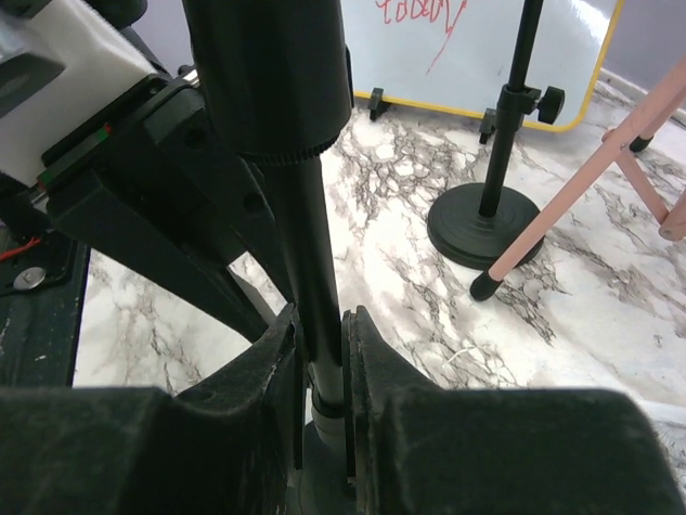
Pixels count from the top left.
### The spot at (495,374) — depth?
319mm

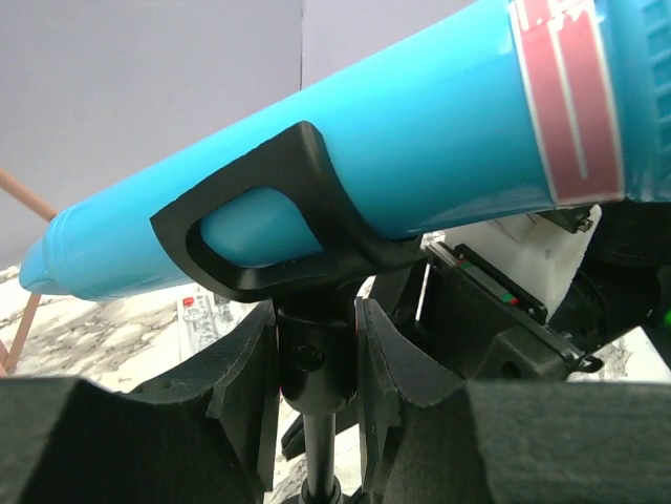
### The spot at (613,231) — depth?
185mm

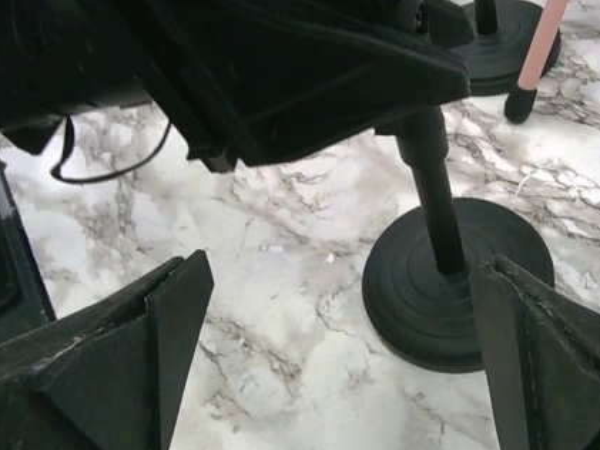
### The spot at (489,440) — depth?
273mm

